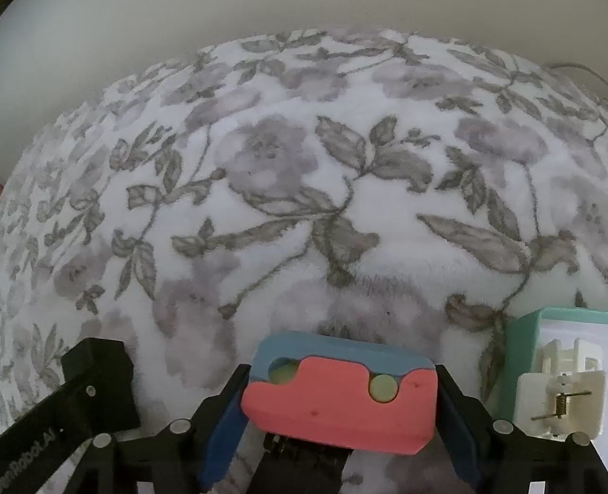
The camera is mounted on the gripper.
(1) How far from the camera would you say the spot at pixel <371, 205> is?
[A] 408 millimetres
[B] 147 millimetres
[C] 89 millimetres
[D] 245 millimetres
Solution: [B]
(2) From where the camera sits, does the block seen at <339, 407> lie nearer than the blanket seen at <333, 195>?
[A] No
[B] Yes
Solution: [B]
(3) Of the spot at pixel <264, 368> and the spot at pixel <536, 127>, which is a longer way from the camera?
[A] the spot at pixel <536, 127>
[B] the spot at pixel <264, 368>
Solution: [A]
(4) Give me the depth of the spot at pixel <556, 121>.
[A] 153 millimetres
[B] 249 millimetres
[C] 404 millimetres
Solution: [A]
